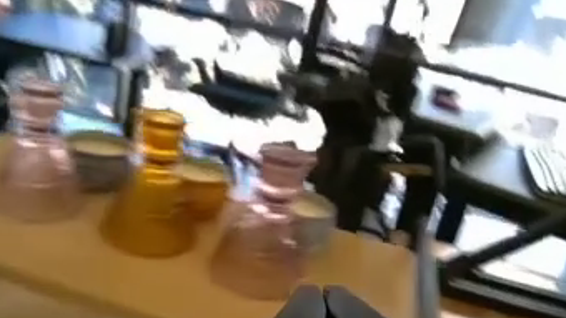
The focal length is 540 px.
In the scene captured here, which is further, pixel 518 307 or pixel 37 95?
pixel 518 307

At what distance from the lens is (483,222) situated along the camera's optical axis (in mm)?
1035

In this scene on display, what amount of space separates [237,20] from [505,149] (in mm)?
2343

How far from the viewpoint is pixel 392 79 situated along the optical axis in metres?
0.585

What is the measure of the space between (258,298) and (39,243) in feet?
0.500

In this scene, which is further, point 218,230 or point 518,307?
point 518,307

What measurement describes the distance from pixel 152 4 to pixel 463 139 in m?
2.729

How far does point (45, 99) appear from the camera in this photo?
0.372 metres

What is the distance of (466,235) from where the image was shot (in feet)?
3.160

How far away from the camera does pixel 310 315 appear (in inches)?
3.43

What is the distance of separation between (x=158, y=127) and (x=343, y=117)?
23.5 centimetres

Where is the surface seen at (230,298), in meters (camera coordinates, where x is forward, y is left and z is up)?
(0.344, 0.035, -0.092)

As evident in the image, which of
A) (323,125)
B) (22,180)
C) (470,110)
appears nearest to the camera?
(22,180)

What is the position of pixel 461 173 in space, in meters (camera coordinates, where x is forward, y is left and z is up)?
(1.089, -0.356, -0.032)

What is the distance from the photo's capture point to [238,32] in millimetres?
3436

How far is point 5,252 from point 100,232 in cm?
6.6

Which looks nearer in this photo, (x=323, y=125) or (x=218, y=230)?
(x=218, y=230)

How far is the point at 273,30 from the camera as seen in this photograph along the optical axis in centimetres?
341.2

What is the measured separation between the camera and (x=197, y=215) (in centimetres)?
43.3

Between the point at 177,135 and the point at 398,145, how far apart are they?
0.270 m

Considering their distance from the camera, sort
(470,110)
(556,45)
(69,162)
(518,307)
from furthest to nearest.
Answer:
(556,45) > (470,110) > (518,307) > (69,162)

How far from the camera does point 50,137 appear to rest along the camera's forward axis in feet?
1.274

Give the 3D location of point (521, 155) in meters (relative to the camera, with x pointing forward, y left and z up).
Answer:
(1.354, -0.590, 0.006)
